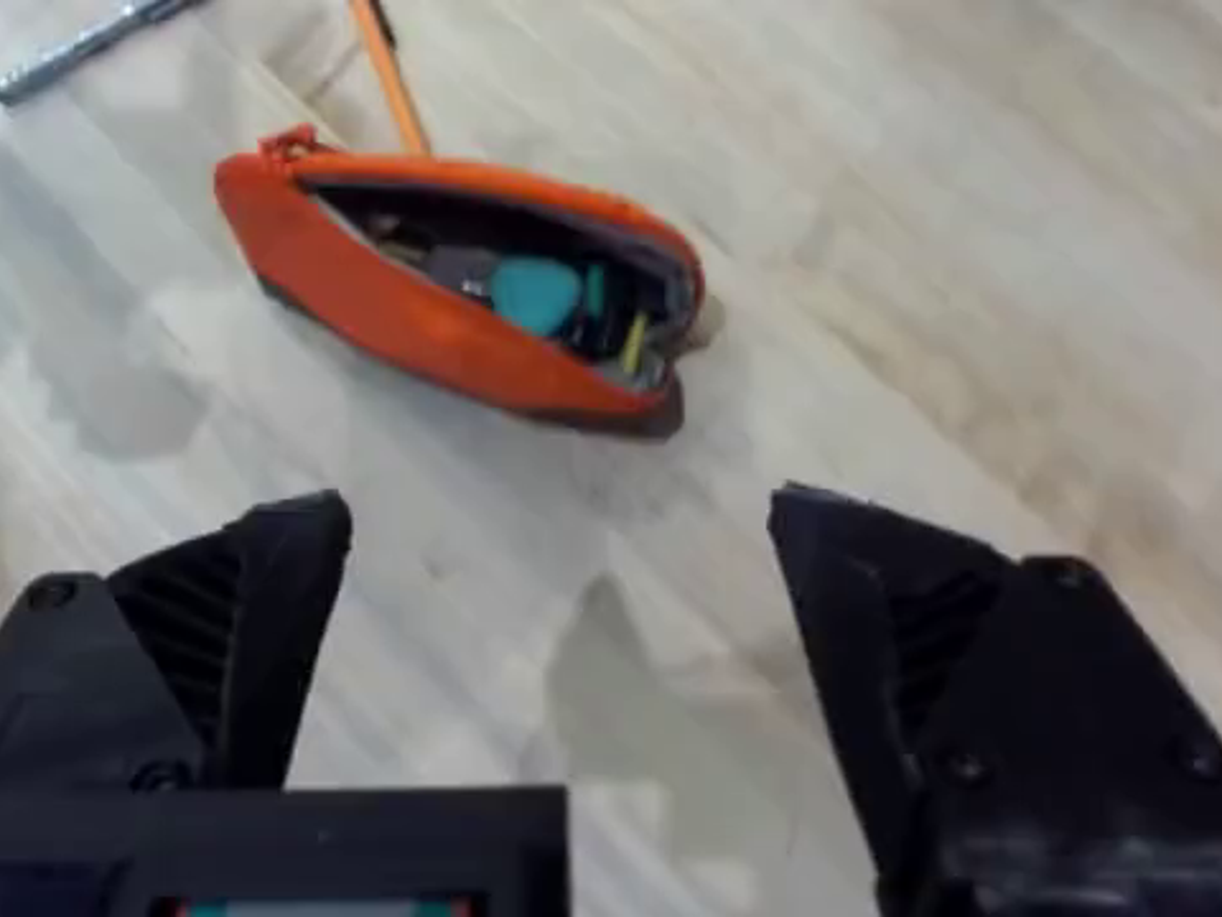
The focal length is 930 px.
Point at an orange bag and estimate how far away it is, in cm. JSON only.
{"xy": [408, 276], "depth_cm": 37.4}
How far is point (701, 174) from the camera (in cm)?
45.4
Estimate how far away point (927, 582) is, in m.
0.14
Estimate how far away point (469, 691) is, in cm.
43.9
